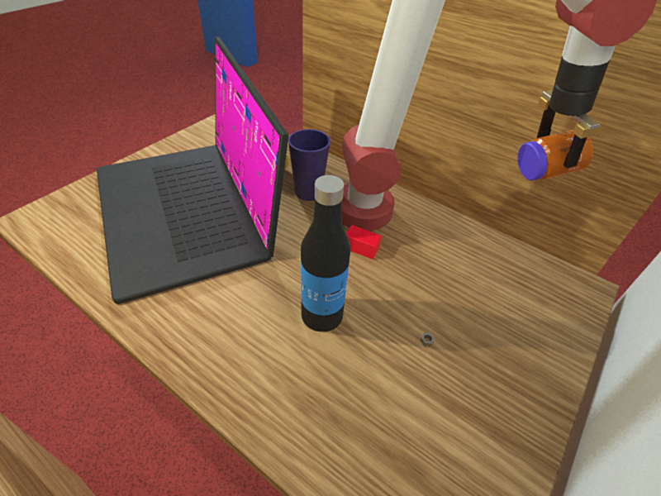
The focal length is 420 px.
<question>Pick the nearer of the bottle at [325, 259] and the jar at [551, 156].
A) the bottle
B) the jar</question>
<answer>A</answer>
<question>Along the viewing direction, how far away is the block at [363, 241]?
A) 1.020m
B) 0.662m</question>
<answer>B</answer>
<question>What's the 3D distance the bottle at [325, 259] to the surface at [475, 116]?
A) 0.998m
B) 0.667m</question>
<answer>B</answer>
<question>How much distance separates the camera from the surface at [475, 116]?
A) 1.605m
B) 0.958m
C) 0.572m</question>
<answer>B</answer>
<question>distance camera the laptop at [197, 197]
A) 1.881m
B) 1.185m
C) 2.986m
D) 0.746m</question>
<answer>D</answer>
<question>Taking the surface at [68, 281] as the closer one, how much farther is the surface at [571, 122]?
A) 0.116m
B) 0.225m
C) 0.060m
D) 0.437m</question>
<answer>B</answer>
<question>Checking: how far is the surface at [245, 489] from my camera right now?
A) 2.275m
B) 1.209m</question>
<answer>B</answer>
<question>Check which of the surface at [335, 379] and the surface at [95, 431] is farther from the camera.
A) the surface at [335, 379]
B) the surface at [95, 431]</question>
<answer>B</answer>
